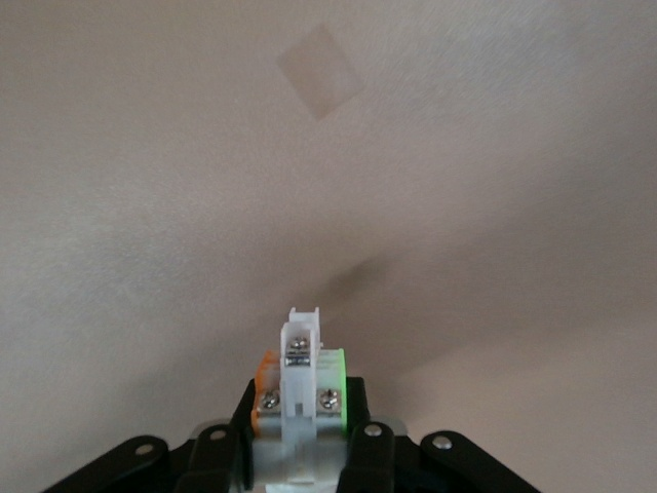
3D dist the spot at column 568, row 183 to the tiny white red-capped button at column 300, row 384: 134 mm
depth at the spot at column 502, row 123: 158 mm
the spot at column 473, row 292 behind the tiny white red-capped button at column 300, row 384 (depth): 54 mm
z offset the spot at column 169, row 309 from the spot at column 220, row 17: 24 mm
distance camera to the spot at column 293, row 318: 135 mm
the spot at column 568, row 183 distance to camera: 163 mm
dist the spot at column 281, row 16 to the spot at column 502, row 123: 96 mm
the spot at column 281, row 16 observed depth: 152 mm
